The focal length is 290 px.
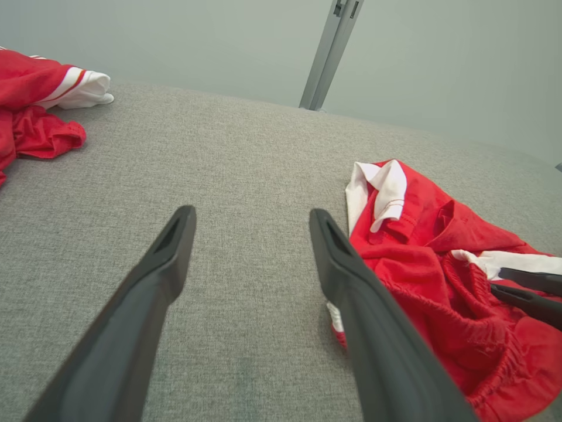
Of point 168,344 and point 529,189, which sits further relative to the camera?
point 529,189

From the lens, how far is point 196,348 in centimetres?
15.8

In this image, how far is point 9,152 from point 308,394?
25.9 centimetres

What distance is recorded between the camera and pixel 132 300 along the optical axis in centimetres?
6.4

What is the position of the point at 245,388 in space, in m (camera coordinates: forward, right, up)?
(0.155, -0.019, -0.096)

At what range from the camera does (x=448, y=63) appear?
756 millimetres

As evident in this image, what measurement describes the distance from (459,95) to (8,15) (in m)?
1.115

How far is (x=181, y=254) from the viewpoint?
0.082 m

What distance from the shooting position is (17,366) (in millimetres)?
125

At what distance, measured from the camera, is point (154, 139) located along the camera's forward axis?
0.877ft

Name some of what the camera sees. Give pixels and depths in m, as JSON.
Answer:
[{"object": "shorts", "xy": [432, 234], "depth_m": 0.248}]

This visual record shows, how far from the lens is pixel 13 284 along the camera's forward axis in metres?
0.145

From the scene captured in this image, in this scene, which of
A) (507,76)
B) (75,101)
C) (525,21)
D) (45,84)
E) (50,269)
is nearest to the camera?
(50,269)

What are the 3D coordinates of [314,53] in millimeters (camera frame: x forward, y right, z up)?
(674, 80, 372)

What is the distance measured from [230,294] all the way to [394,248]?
0.383ft

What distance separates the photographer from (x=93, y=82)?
246mm

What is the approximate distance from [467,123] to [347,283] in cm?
101.4

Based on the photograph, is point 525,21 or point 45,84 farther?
point 525,21
